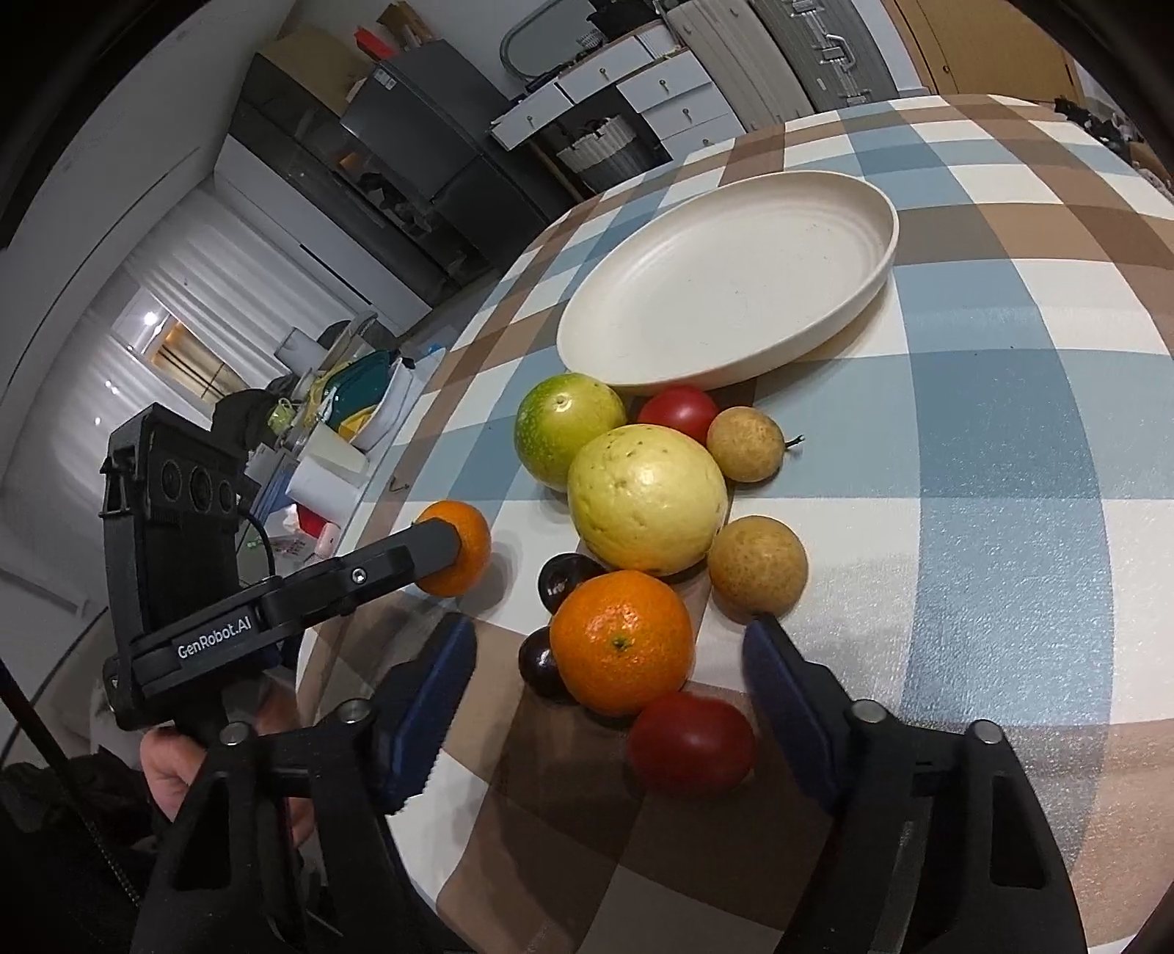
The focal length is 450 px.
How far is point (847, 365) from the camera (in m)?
0.137
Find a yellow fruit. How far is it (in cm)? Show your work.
Pixel: (646, 492)
Opposite edges: (568, 482), (726, 514)
Apparent size = √((726 - 568)² + (514 - 482)²) = 161 px
Actual size ≈ 4.4 cm
Distance from the camera = focal length × actual size / apparent size = 450 × 4.4 / 161 = 12.3 cm
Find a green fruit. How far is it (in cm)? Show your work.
Pixel: (564, 412)
Opposite edges: (524, 466), (599, 382)
Apparent size = √((599 - 524)² + (466 - 382)²) = 113 px
Actual size ≈ 4.1 cm
Distance from the camera = focal length × actual size / apparent size = 450 × 4.1 / 113 = 16.3 cm
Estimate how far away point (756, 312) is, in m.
0.183
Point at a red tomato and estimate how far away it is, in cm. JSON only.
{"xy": [687, 743], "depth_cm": 8.6}
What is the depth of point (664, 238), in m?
0.249
